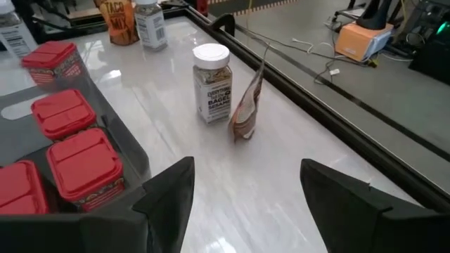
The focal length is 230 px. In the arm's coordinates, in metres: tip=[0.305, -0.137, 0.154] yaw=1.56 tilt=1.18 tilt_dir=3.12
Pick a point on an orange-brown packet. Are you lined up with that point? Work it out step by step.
Orange-brown packet: pixel (245, 105)
Where the gripper would land, going straight down: below the image
Gap right in the image ≈ 0.014 m
Gap up in the image ≈ 0.163 m
Image right, in the arm's axes = (cos(yaw), sin(yaw)) = (cos(1.56), sin(1.56)) = (0.011, 1.000)
Image up, in the arm's axes = (-sin(yaw), cos(yaw)) = (-1.000, 0.011)
Move = gap right × image right + gap up × image up = 0.014 × (0.011, 1.000) + 0.163 × (-1.000, 0.011) = (-0.163, 0.016) m
Target = tip + move = (0.305, -0.137) + (-0.163, 0.016) = (0.142, -0.121) m
Distance to move = √((-0.163)² + 0.016²) = 0.164 m
Lined up (within 0.02 m)? 0.164 ≥ 0.02, so no
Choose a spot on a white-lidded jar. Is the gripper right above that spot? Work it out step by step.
White-lidded jar: pixel (210, 80)
Where the gripper would land, going straight down: below the image
Gap right in the image ≈ -0.032 m
Gap up in the image ≈ 0.186 m
Image right, in the arm's axes = (cos(yaw), sin(yaw)) = (cos(1.56), sin(1.56)) = (0.011, 1.000)
Image up, in the arm's axes = (-sin(yaw), cos(yaw)) = (-1.000, 0.011)
Move = gap right × image right + gap up × image up = -0.032 × (0.011, 1.000) + 0.186 × (-1.000, 0.011) = (-0.186, -0.030) m
Target = tip + move = (0.305, -0.137) + (-0.186, -0.030) = (0.119, -0.167) m
Distance to move = √((-0.186)² + (-0.030)²) = 0.188 m
Lined up (within 0.02 m)? 0.188 ≥ 0.02, so no
